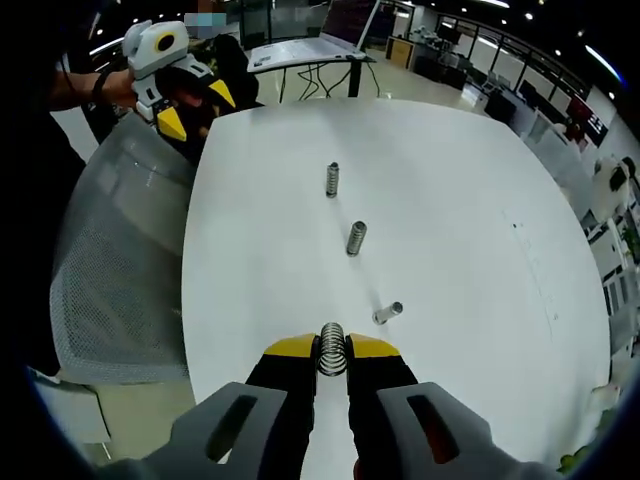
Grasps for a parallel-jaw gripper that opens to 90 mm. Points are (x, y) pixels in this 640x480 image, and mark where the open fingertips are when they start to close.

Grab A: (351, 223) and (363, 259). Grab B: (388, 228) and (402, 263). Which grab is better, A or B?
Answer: A

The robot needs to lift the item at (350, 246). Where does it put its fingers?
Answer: [[345, 220], [366, 263]]

